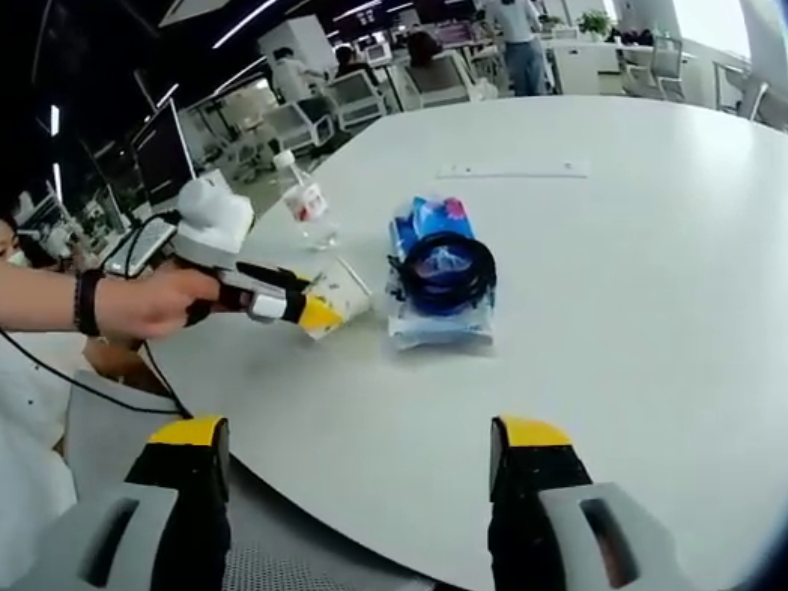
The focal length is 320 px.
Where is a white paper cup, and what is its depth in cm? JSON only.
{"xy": [340, 287], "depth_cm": 33.2}
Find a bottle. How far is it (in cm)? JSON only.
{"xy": [300, 190], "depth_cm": 46.9}
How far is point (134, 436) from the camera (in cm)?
27.3
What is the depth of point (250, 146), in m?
4.606
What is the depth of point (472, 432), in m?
0.225
